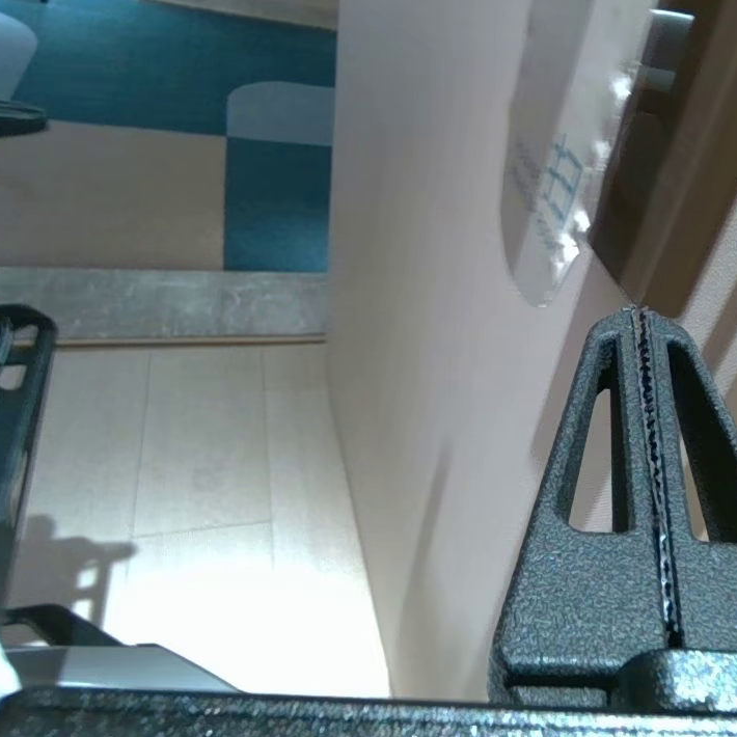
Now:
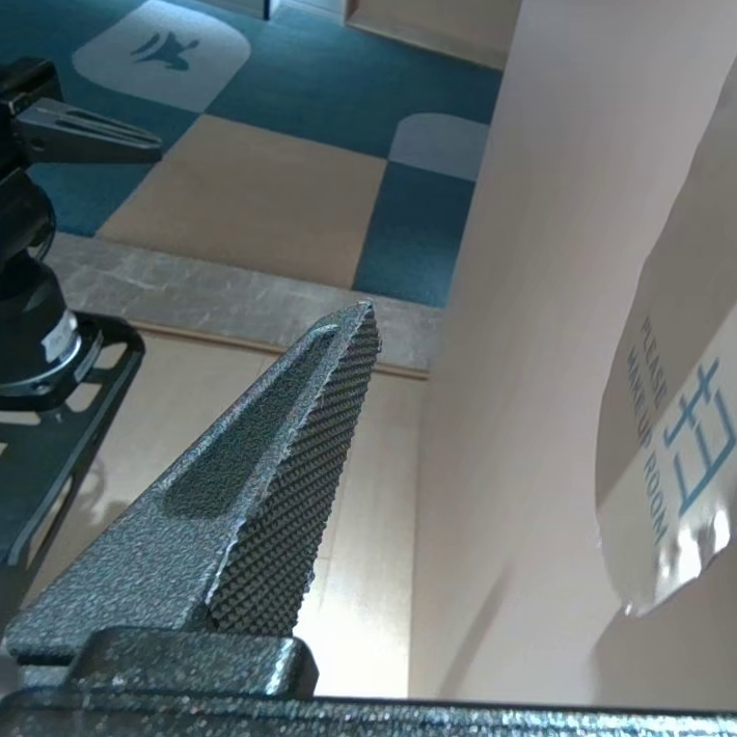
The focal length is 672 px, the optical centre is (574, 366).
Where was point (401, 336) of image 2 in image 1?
[287, 306]
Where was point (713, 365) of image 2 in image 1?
[563, 137]
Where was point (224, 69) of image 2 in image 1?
[12, 62]
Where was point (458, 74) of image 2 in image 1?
[278, 37]
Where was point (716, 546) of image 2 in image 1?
[582, 229]
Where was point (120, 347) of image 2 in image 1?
[32, 329]
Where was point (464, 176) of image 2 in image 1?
[312, 142]
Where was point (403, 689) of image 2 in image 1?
[371, 613]
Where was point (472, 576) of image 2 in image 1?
[416, 473]
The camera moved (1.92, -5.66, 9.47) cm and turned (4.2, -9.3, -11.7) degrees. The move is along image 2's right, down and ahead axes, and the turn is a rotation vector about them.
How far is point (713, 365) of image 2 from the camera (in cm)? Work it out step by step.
Same point in image 1: (563, 137)
Lens distortion: small
Corrected for the turn = (563, 137) rotated by (-4.2, 9.3, 11.7) degrees = (713, 201)
Parallax in y = 201 − 365 = -164 px
Pixels from centre = 201 − 366 = -165 px
Depth = (focal length × move down − pixels from centre × move ahead) / parallax = (672 × (-5.66) − (-165) × 9.47) / (-164) = (-3803.52 − (-1562.55)) / (-164) = -2240.97 / (-164) = 13.7 cm
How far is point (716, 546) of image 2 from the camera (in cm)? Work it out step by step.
Same point in image 1: (582, 229)
Lens distortion: small
Corrected for the turn = (582, 229) rotated by (-4.2, 9.3, 11.7) degrees = (714, 293)
Parallax in y = 293 − 546 = -253 px
Pixels from centre = 293 − 366 = -73 px
Depth = (focal length × move down − pixels from centre × move ahead) / parallax = (672 × (-5.66) − (-73) × 9.47) / (-253) = (-3803.52 − (-691.31)) / (-253) = -3112.21 / (-253) = 12.3 cm
